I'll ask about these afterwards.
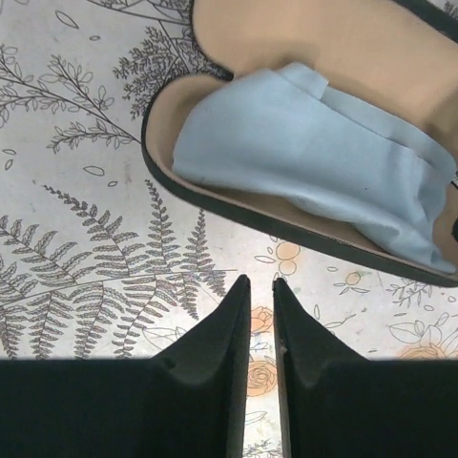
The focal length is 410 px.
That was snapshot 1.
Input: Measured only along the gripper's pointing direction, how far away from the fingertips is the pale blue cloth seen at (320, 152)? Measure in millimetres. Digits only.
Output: 56
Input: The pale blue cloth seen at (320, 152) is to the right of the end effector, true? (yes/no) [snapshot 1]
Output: Yes.
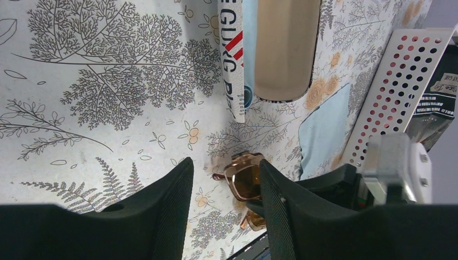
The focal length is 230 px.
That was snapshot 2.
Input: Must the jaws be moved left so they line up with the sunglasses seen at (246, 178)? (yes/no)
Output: No.
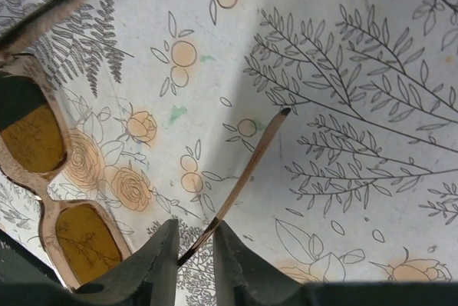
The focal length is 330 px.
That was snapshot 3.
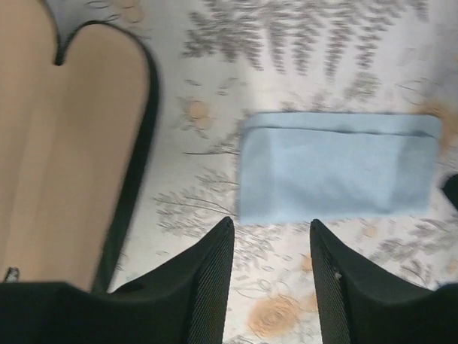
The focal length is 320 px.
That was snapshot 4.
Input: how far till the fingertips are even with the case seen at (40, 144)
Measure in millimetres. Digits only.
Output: 36
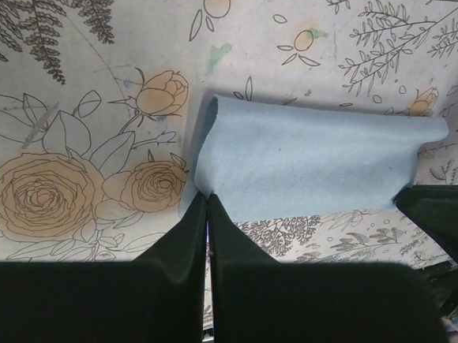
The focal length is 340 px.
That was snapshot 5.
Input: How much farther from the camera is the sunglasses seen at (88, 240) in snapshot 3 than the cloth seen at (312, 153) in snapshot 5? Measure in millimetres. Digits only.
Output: 72
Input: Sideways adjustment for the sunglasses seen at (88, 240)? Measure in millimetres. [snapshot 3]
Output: left: 75
